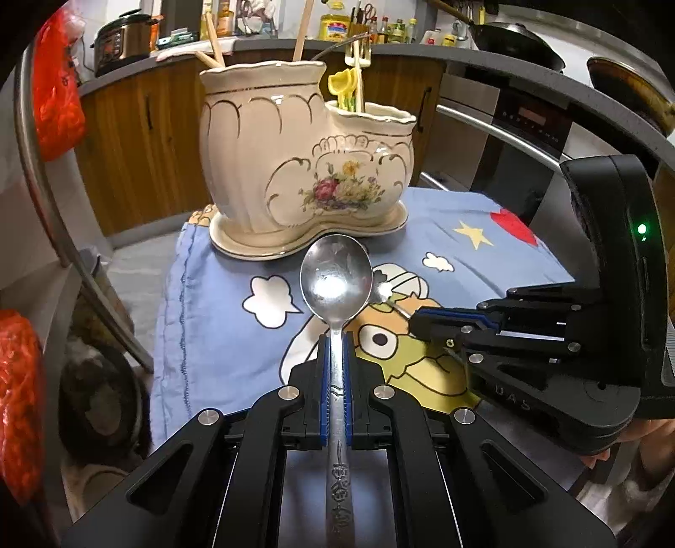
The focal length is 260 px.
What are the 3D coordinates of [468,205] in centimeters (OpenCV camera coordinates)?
(18.3, -10.2, 32.3)

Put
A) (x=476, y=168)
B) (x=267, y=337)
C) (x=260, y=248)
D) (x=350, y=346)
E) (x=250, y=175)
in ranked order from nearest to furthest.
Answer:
(x=350, y=346), (x=250, y=175), (x=267, y=337), (x=260, y=248), (x=476, y=168)

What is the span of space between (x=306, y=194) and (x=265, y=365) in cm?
11.4

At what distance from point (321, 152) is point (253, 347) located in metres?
0.131

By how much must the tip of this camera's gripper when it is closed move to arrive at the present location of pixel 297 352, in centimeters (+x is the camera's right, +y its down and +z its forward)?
(-2.5, 1.1, 2.5)

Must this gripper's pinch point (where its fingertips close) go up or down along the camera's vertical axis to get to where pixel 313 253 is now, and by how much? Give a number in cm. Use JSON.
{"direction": "up", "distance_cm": 4.9}

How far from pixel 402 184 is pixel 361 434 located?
18.1 centimetres

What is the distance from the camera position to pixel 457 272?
0.225 meters

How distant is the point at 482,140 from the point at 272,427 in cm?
67.2

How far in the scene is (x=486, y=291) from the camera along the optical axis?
210 mm

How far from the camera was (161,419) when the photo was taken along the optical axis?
0.349 ft

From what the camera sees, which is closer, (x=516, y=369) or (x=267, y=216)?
(x=516, y=369)

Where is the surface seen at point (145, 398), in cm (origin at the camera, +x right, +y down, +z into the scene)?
(-44.2, 27.7, 42.7)

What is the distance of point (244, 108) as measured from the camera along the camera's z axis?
0.114 m

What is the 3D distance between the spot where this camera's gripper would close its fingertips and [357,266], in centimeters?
4.6

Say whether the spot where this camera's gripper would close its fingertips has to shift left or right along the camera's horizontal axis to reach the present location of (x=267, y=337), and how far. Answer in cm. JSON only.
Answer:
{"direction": "left", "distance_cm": 4.5}

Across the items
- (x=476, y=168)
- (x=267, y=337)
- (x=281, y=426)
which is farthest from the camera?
(x=476, y=168)

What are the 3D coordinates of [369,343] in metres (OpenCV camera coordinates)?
(0.020, 0.042, 0.165)

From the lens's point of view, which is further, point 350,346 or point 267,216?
point 267,216

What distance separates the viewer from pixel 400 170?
18.2 cm

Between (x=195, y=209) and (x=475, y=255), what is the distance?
3.593ft

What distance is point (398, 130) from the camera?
0.162 meters

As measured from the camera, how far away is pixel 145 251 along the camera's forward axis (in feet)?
2.959

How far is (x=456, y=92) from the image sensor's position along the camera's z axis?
493 mm

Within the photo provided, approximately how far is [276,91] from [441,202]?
26.4 cm

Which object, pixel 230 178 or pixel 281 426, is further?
pixel 230 178

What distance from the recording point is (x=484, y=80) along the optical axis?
0.429m
